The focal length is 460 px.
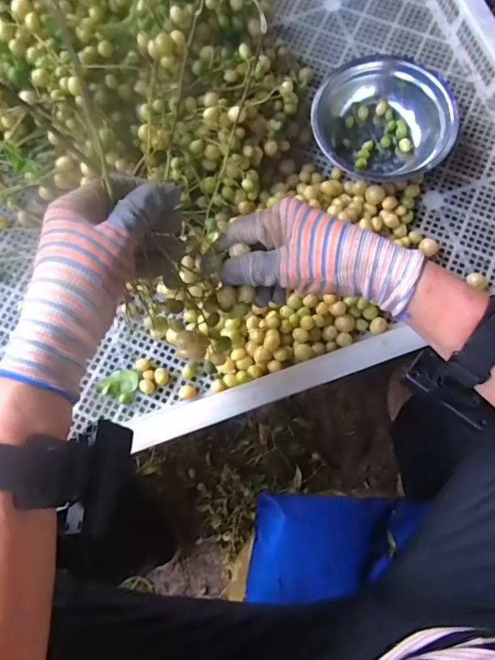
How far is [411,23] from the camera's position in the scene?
57.3 cm

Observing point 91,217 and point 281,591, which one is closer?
point 91,217

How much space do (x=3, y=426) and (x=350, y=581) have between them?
15.38 inches

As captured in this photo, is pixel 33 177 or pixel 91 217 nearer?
pixel 91 217

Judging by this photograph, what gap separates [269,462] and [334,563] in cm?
23.7

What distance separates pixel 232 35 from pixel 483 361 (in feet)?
1.374

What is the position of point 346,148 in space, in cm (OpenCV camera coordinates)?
(11.2, -20.6, 52.7)

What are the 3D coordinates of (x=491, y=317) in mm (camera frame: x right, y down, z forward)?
(153, -8, 289)

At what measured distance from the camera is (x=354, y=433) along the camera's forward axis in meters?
0.726

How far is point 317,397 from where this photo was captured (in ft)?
2.500

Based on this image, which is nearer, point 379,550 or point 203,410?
point 203,410

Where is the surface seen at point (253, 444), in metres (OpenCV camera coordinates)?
(0.009, 0.176, 0.713)

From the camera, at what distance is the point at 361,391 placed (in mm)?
752

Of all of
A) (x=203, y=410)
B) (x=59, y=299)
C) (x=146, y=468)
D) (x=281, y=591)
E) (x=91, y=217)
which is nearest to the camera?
(x=59, y=299)

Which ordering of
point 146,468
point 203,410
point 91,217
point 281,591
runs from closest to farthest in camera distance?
point 91,217, point 203,410, point 281,591, point 146,468

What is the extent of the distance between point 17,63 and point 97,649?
0.502m

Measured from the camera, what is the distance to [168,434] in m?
0.421

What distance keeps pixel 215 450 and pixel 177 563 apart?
0.575 feet

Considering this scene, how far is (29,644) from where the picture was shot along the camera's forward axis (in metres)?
0.232

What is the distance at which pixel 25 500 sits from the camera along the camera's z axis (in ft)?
0.773

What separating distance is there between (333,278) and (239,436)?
45.8cm

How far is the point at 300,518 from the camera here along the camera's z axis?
495 mm

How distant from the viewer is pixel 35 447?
24.3 cm
